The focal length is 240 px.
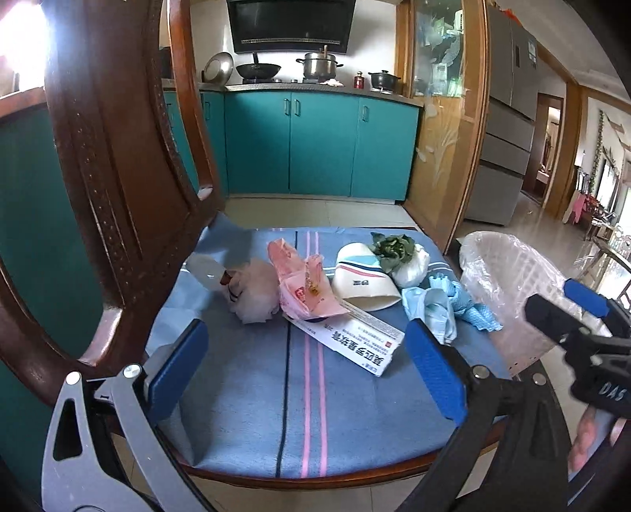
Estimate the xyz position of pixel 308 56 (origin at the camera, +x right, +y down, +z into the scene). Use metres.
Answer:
(0.018, -1.364, 1.266)

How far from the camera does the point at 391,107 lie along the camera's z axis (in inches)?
50.27

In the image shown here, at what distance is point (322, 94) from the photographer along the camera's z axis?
4.071 ft

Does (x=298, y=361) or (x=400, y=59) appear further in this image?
(x=400, y=59)

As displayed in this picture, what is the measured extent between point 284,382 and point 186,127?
386 mm

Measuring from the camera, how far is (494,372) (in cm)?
19.6

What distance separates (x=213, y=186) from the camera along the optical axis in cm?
38.1

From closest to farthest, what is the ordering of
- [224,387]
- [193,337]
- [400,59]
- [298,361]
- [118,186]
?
[193,337], [118,186], [224,387], [298,361], [400,59]

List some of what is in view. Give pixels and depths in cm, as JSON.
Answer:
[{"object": "white carton", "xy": [350, 335], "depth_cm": 23.4}, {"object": "white lined basket", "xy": [508, 275], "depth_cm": 39.7}, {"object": "blue cushion", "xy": [252, 394], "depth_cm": 20.0}, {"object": "crushed paper cup", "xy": [364, 277], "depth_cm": 29.5}]

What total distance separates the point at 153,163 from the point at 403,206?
5.683 ft

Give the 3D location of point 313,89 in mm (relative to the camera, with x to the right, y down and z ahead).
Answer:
(46, -989, 1215)

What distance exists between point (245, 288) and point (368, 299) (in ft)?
0.470

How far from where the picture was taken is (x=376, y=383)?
0.210 m

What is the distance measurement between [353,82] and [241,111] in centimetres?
95.8

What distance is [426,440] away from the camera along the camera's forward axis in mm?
149

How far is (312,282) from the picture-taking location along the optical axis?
0.777 feet

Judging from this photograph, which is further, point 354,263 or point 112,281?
point 354,263

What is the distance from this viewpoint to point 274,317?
284 mm
